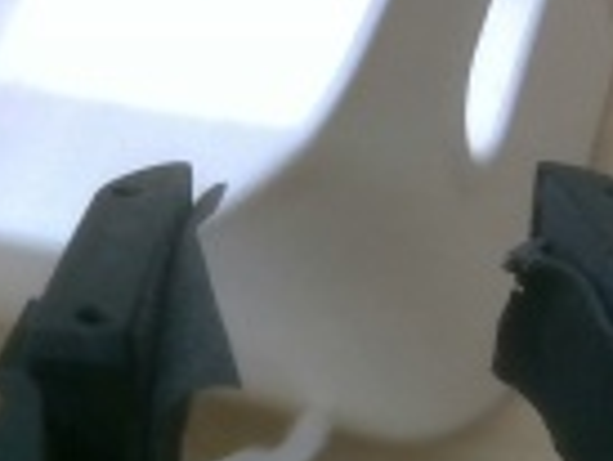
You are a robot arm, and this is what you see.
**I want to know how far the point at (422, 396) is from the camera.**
0.228 m

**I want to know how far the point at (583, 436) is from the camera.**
0.086 m

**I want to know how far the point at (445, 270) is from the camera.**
0.194 m

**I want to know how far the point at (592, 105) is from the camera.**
0.259 m

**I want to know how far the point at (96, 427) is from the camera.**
0.072 m

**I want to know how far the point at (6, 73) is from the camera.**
0.365 m

